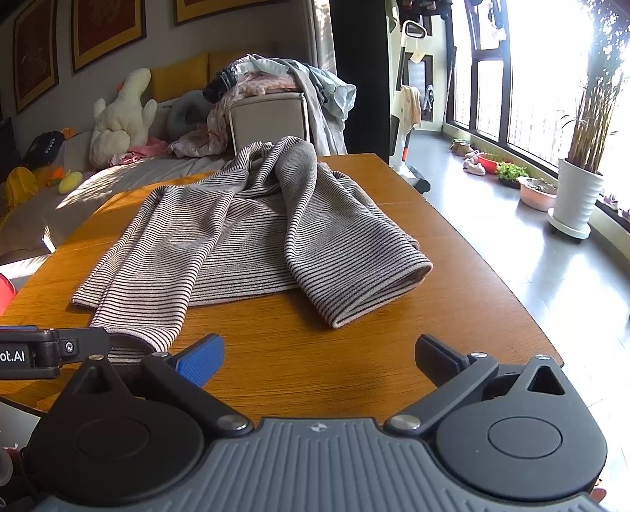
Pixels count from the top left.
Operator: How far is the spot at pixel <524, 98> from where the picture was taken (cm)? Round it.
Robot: About 179 centimetres.
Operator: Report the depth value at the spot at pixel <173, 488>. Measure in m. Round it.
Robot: About 0.03 metres.
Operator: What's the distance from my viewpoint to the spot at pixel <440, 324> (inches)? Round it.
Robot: About 8 inches.
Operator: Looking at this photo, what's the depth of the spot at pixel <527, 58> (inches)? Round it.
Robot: About 60 inches.
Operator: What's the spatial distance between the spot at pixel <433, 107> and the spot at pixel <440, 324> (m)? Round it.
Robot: About 4.05 metres.
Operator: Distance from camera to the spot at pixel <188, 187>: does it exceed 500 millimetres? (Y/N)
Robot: N.
